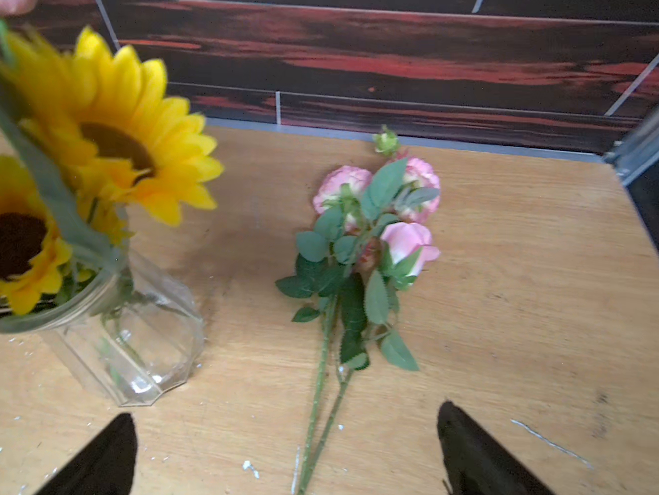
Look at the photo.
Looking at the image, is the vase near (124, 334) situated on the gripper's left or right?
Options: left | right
left
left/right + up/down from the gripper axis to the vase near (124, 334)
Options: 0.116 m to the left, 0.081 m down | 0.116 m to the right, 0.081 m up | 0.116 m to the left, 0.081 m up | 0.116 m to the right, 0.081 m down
0.116 m to the left, 0.081 m down
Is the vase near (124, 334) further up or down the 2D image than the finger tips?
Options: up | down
up
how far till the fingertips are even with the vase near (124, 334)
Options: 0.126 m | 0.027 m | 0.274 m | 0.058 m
0.126 m
